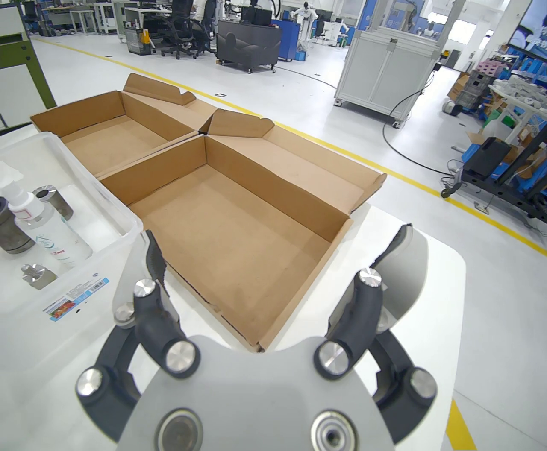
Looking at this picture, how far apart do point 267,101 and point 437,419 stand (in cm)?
282.7

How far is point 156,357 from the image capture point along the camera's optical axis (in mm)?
63

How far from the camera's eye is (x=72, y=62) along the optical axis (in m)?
2.812

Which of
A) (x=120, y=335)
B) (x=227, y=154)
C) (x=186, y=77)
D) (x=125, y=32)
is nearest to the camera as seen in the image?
(x=120, y=335)

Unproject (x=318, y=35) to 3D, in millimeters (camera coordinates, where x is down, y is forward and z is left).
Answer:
(-5328, 5671, -1500)

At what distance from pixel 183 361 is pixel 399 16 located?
10.944 ft

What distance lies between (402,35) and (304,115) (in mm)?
1316

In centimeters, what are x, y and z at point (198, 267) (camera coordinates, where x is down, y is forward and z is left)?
(7.2, 29.0, 9.7)

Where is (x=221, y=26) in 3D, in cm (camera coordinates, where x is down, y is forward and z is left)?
(-293.7, 297.8, 70.0)

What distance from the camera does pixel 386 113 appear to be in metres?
2.439

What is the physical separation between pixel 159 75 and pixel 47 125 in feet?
9.788

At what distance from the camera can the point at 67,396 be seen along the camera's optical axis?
0.183m

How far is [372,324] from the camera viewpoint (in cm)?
7.0

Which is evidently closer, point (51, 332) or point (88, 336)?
point (51, 332)

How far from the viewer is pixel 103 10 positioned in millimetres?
3969

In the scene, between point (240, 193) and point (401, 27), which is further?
point (401, 27)

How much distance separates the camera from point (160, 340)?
6.6 cm

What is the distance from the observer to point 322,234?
1.151 ft

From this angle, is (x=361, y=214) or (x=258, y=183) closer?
(x=258, y=183)

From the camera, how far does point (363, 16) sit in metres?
4.764

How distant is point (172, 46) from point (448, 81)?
5970 millimetres

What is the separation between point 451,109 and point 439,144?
62.85 inches

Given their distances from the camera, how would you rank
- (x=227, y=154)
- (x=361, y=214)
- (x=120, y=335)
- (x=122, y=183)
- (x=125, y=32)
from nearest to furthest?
(x=120, y=335) → (x=122, y=183) → (x=227, y=154) → (x=361, y=214) → (x=125, y=32)
